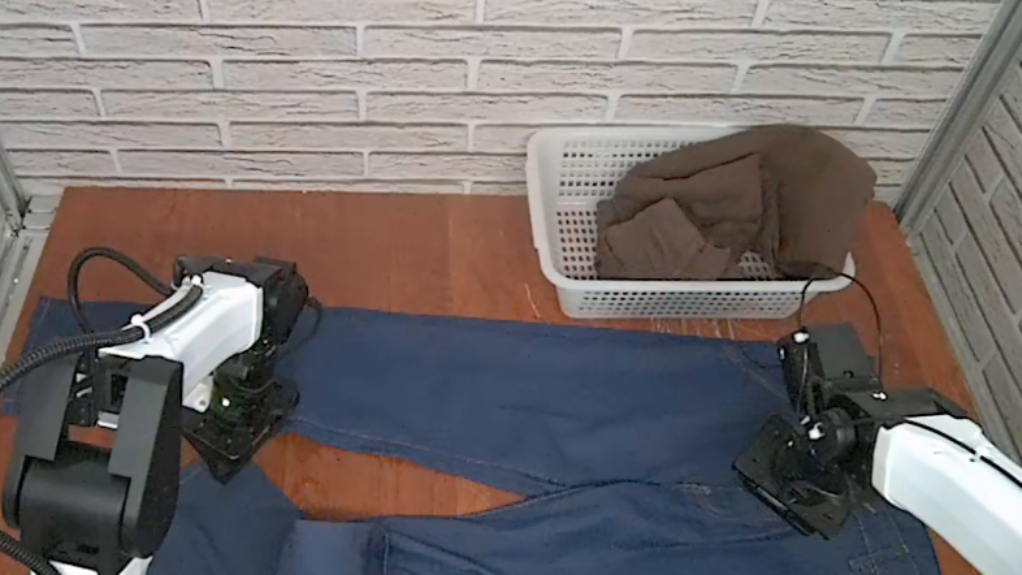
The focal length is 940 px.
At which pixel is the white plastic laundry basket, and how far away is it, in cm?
(572, 172), 123.1 cm
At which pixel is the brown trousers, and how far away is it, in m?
(761, 200), 1.130 m
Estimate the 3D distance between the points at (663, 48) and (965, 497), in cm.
68.4
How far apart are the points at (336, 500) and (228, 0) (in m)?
0.565
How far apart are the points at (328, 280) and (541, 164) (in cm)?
30.9
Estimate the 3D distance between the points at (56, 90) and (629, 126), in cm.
71.0
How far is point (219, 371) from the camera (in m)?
0.836
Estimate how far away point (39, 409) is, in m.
0.589
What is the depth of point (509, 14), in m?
1.079
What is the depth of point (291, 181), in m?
1.255
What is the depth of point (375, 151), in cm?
122.6
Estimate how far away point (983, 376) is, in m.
1.135
